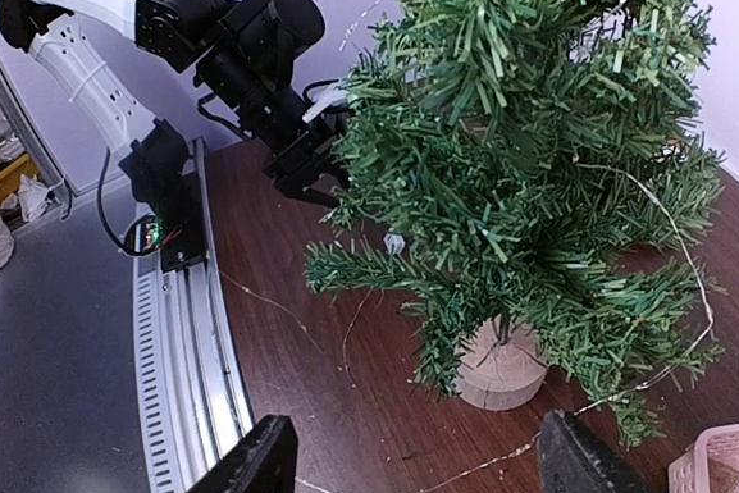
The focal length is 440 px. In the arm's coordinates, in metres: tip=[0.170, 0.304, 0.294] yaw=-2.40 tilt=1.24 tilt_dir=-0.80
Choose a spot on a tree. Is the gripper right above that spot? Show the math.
Tree: pixel (516, 76)
Where the gripper would land: below the image
Gap right in the image ≈ 0.034 m
Gap up in the image ≈ 0.084 m
Image right, in the arm's axes = (cos(yaw), sin(yaw)) = (cos(-2.40), sin(-2.40)) = (-0.737, -0.675)
Image up, in the arm's axes = (-sin(yaw), cos(yaw)) = (0.675, -0.737)
Move = gap right × image right + gap up × image up = 0.034 × (-0.737, -0.675) + 0.084 × (0.675, -0.737) = (0.032, -0.085) m
Goal = tip + move = (0.170, 0.304) + (0.032, -0.085) = (0.202, 0.219) m
Distance to move = √(0.032² + (-0.085)²) = 0.091 m
Lined up (within 0.02 m)? 0.091 ≥ 0.02, so no
